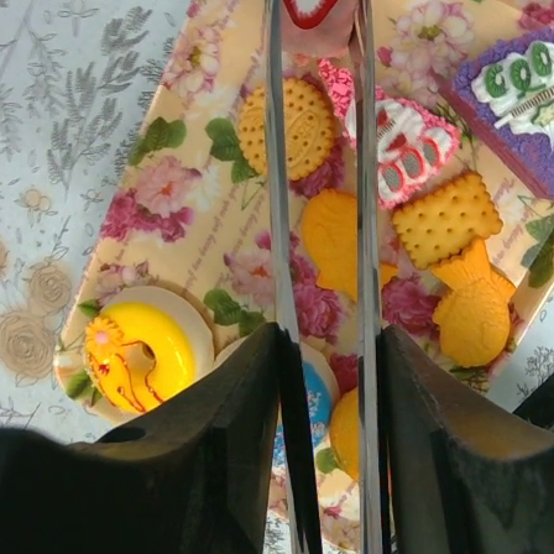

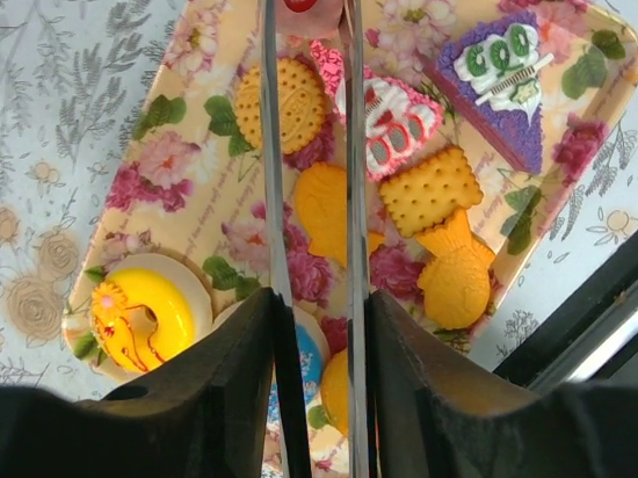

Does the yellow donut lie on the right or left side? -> left
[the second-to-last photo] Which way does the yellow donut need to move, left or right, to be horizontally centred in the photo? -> right
